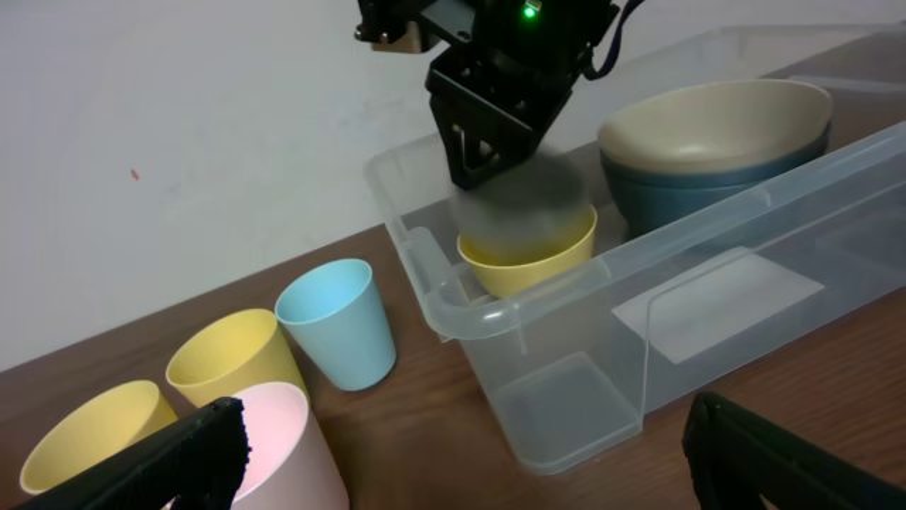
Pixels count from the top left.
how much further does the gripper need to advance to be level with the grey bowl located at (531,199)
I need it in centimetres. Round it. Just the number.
26
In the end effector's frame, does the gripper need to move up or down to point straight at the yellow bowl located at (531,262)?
down
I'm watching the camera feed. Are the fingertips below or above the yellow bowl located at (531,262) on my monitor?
below
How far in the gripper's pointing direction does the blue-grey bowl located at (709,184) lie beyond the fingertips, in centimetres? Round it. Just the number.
24
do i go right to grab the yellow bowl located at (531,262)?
yes
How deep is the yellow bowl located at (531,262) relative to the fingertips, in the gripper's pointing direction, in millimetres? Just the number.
249
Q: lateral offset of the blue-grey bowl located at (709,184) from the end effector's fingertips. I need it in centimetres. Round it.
right: 18
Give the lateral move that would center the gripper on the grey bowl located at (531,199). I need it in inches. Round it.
right: 2
